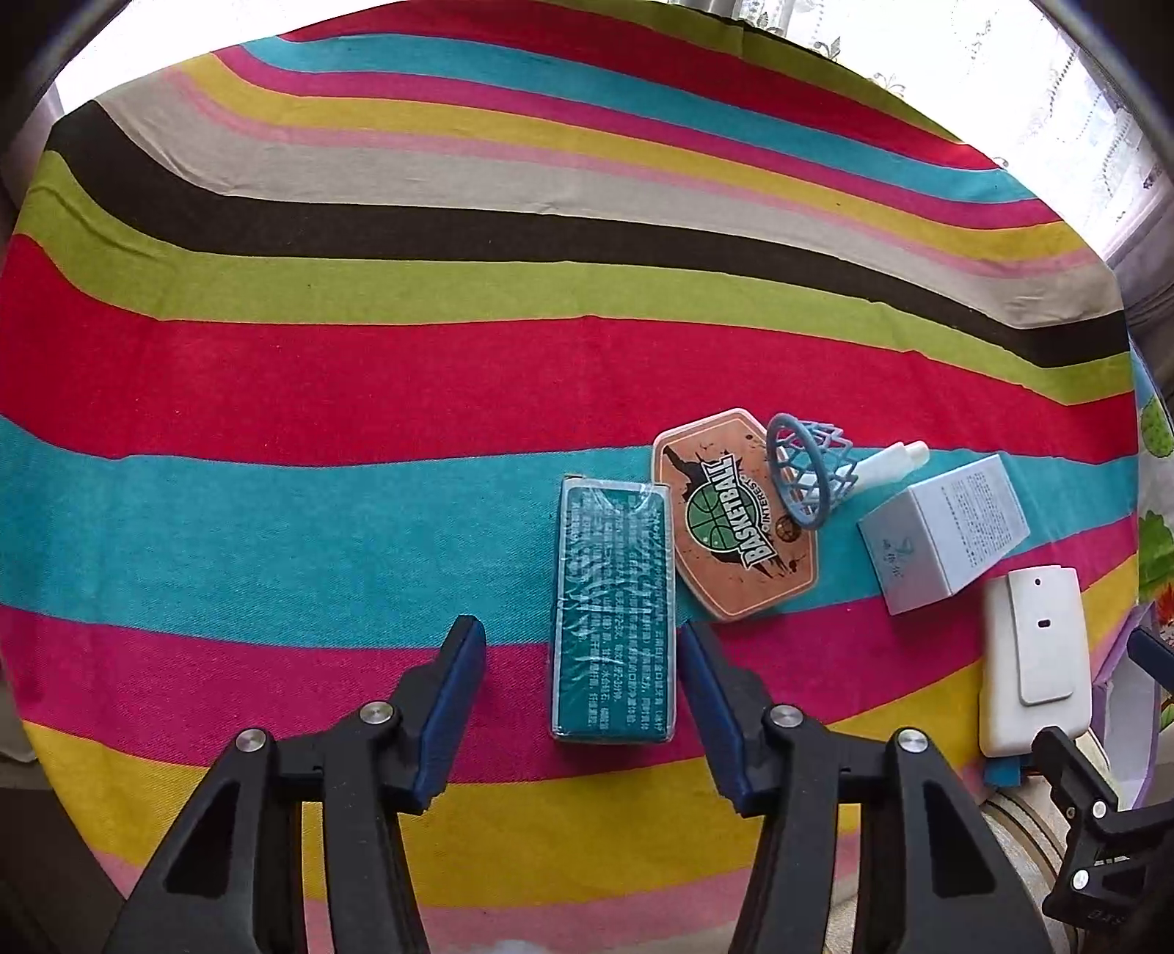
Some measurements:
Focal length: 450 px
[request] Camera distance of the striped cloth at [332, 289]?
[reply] Approximately 16.5cm
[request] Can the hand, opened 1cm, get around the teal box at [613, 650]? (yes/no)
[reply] No
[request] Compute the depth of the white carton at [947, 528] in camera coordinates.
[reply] Approximately 12.1cm
